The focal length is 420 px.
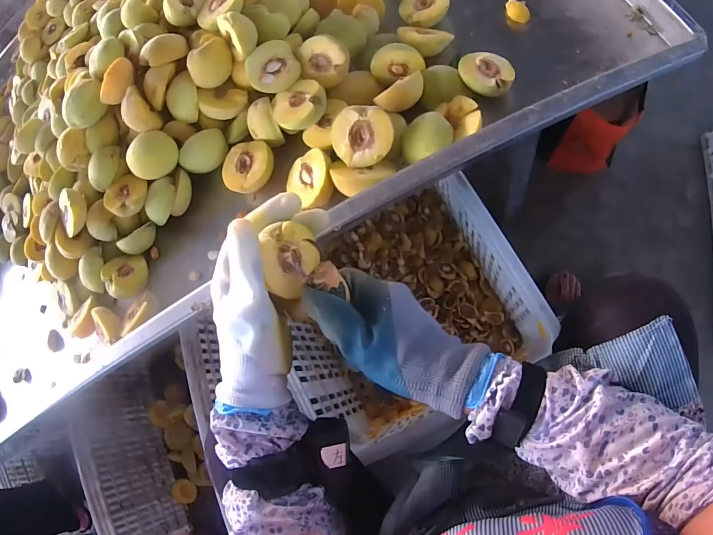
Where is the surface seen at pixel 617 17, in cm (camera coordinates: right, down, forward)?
(31.9, -31.8, 38.4)

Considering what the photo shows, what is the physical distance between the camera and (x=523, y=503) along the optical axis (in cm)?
30.2

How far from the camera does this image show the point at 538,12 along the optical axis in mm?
418

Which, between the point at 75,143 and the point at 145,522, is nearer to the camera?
the point at 75,143

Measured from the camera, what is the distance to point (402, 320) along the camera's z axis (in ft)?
0.974

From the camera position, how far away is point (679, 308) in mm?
280

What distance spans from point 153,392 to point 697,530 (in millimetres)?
971

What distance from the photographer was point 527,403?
260 mm

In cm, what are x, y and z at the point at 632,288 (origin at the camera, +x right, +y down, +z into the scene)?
(22.9, 1.5, 29.8)

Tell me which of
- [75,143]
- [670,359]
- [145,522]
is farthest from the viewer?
[145,522]

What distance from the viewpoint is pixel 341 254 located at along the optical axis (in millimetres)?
699

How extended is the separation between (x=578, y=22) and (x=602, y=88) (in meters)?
0.155

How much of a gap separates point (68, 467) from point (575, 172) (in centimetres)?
147.3

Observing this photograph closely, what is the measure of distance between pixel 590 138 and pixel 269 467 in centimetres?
65.7

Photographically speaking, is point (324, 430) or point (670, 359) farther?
point (324, 430)

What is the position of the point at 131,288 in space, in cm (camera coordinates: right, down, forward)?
(-27.3, 2.3, 46.1)

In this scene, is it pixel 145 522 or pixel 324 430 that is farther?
pixel 145 522

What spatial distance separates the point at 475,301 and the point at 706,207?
1.782 ft

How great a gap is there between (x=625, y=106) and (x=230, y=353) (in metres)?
0.658

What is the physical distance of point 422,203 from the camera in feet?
2.288

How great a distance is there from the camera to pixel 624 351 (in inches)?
10.41

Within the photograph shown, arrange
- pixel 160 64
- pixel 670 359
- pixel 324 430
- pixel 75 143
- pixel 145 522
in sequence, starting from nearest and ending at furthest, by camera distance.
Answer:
1. pixel 670 359
2. pixel 324 430
3. pixel 160 64
4. pixel 75 143
5. pixel 145 522

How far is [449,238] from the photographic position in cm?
70.4
